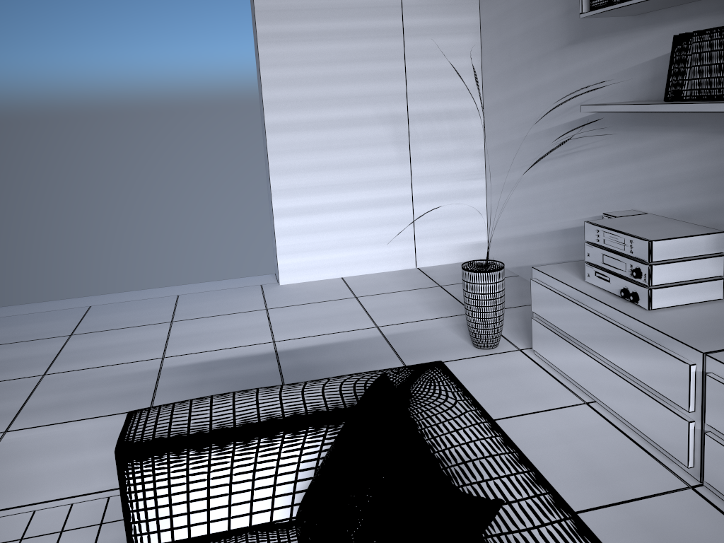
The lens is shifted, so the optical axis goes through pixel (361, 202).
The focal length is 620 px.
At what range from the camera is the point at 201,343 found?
11.7 feet

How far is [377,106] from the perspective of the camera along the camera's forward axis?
15.1 feet

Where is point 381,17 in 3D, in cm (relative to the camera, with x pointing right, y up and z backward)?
(14, 134, -453)

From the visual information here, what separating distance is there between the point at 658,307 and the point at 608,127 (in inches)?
47.8

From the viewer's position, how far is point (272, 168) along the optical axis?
4.51 meters

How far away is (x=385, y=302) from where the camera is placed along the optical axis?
161 inches

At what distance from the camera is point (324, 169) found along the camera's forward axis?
459 centimetres

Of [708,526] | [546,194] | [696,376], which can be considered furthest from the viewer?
[546,194]

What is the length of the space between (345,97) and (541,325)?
2.30 metres

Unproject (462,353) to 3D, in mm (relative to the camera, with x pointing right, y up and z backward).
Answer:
(515, -776, -3187)

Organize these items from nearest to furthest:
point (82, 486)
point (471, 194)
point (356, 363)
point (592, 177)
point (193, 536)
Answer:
point (193, 536) < point (82, 486) < point (356, 363) < point (592, 177) < point (471, 194)

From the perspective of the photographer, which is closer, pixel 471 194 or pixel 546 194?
pixel 546 194

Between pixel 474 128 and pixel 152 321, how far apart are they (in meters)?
2.70

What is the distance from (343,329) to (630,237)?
5.86 ft

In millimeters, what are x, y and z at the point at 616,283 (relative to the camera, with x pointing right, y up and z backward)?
(1032, -328, -2523)

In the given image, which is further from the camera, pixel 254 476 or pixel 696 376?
pixel 696 376

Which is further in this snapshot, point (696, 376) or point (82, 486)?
point (82, 486)

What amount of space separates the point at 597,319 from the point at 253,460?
5.15 ft

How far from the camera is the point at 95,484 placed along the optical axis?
2261 mm

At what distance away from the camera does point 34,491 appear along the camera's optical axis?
2242 mm

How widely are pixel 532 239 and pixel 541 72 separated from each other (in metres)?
1.11

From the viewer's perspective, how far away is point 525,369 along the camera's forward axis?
2.96 m

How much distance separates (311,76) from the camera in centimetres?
447
